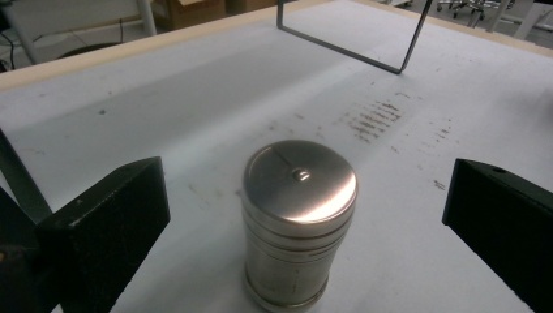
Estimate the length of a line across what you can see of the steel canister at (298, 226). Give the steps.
Real size ≈ 3.5 cm
Edges: (245, 226), (348, 226)
Apparent size = 348 − 245 = 103 px
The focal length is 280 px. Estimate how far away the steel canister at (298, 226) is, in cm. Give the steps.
Distance from the camera = focal length × real size ÷ apparent size = 280 × 3.5 ÷ 103 = 9.5 cm
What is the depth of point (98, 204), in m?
0.061
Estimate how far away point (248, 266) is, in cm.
12.9
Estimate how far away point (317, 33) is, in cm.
42.4
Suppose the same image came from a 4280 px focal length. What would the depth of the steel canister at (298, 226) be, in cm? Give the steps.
Distance from the camera = focal length × real size ÷ apparent size = 4280 × 3.5 ÷ 103 = 145.4 cm
